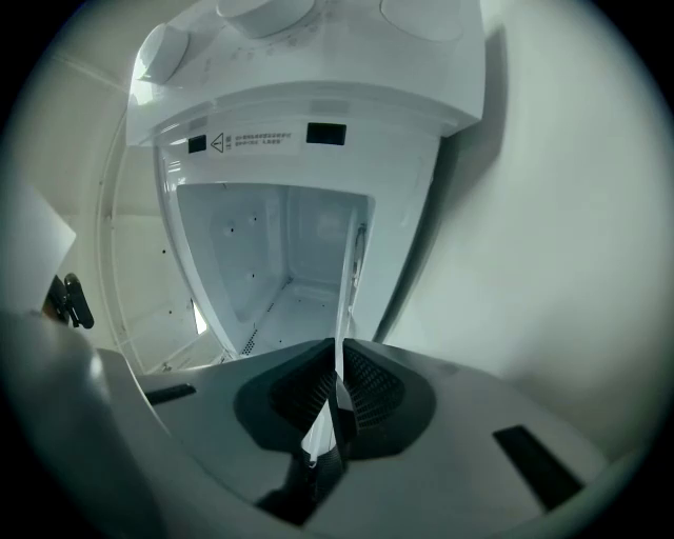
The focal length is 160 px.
The surface at (372, 318) is how far from the surface at (368, 193)?
a) 18 inches b) 4 inches c) 9 inches d) 2 inches
Answer: b
Which one's nearer, the surface at (195, 253) or the surface at (368, 193)?
a) the surface at (368, 193) b) the surface at (195, 253)
Answer: a
So how far away from us is the surface at (250, 354) in this picture?
a) 10 inches b) 5 inches
Answer: a
From where this photo was taken, how far away is the surface at (401, 210)?
a) 6 inches b) 4 inches
Answer: b
